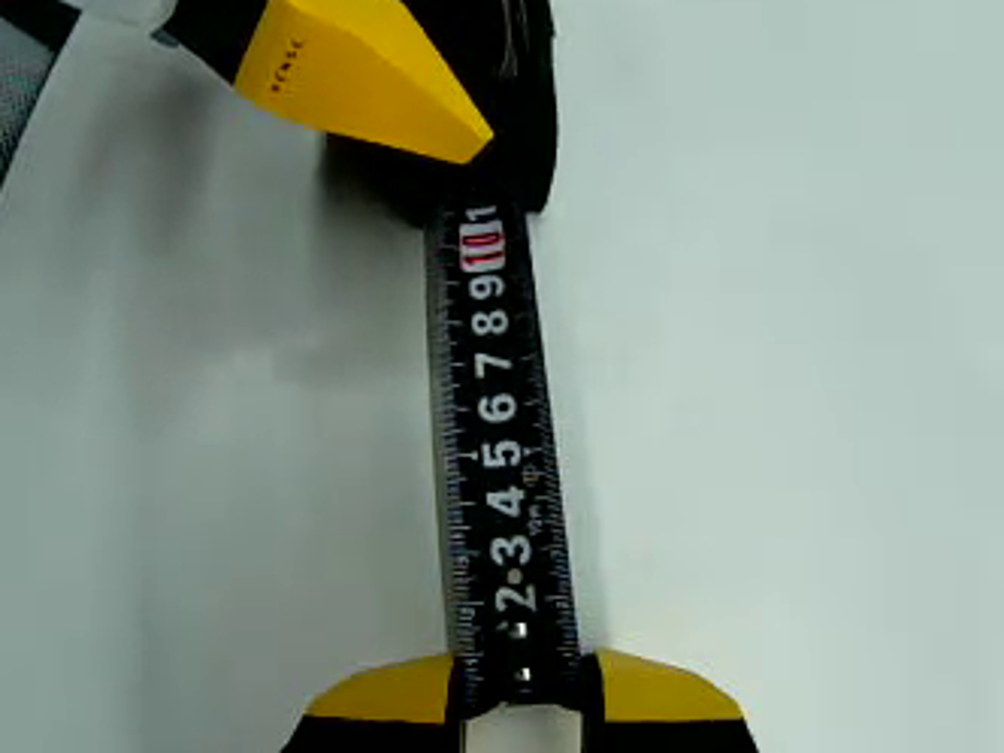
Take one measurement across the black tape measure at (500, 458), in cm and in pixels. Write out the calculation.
True size ≈ 2.2 cm
Edge pixels: (436, 463), (554, 454)
Size in pixels = √((554 − 436)² + (463 − 454)²) = 118 px
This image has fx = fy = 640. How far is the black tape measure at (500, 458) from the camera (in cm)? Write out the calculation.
Depth = focal length × true size ÷ size in pixels = 640 × 2.2 ÷ 118 = 11.9 cm
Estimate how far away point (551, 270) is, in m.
0.168
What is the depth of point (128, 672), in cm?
13.3
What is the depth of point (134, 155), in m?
0.198
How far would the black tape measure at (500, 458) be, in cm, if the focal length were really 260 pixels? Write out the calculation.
Depth = focal length × true size ÷ size in pixels = 260 × 2.2 ÷ 118 = 4.8 cm
